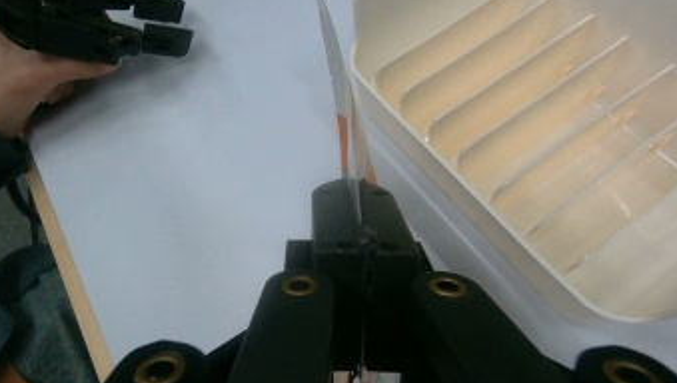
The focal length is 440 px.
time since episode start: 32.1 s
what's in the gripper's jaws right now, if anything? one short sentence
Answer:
The gripper is holding a thin, flat white item with orange on it, seen edge-on.
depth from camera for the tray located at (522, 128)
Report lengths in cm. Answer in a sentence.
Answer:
I'd estimate 27.9 cm.
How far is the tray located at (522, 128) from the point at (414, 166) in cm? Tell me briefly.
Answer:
Straight line: 7.2 cm.
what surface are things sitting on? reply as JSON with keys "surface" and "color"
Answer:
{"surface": "tabletop", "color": "white"}
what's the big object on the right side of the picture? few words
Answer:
a white container with dividers
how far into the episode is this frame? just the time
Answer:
32.1 s
